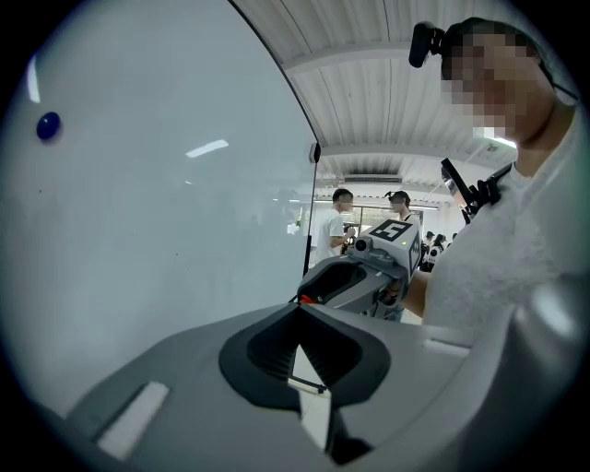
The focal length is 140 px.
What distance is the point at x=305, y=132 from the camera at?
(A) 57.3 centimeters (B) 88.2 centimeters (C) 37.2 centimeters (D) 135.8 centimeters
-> (A) 57.3 centimeters
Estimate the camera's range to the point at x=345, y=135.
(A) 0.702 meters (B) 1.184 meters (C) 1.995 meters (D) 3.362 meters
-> (C) 1.995 meters
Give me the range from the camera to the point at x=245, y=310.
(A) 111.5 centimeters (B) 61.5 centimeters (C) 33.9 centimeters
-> (C) 33.9 centimeters
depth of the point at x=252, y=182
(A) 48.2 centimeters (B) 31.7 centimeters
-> (B) 31.7 centimeters
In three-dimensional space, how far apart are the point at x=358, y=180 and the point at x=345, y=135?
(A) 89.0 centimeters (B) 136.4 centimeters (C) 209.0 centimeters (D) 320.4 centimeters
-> (B) 136.4 centimeters
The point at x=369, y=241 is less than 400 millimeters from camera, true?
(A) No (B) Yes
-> (B) Yes
